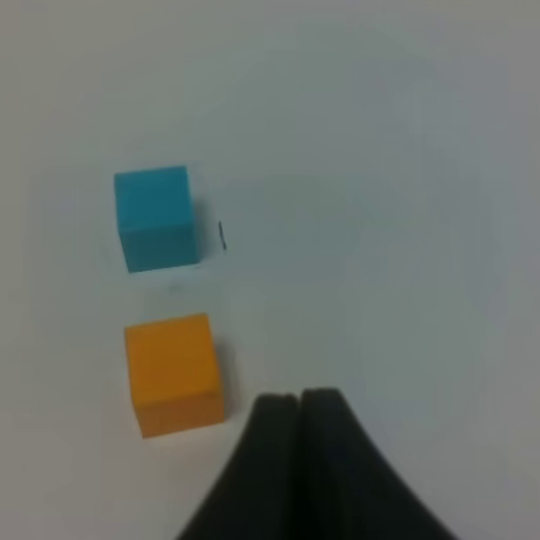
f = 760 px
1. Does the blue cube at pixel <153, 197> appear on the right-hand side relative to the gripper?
no
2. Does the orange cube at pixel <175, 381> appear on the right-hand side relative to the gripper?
no
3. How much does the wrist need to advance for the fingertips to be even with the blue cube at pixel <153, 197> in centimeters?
29.0
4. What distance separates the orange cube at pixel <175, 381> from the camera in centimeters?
34.7
